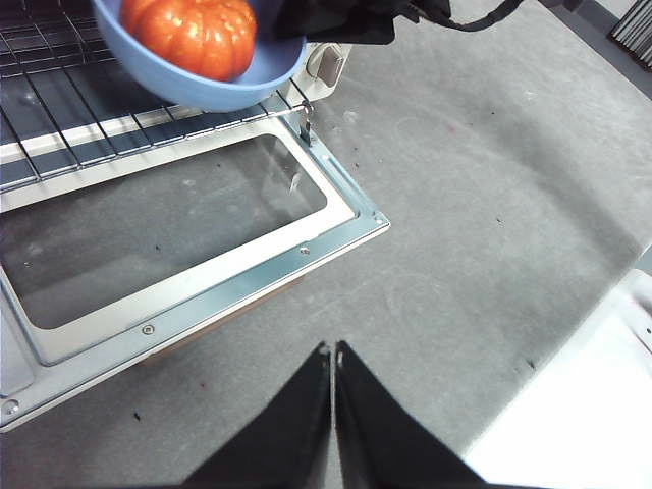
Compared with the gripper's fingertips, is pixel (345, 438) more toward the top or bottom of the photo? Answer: bottom
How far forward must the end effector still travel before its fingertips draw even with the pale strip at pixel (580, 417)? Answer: about 0.220 m
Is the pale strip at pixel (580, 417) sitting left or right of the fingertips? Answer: right
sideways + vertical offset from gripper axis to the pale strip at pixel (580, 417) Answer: right by 0.212 m, down by 0.210 m
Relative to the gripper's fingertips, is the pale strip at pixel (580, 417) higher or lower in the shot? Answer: lower
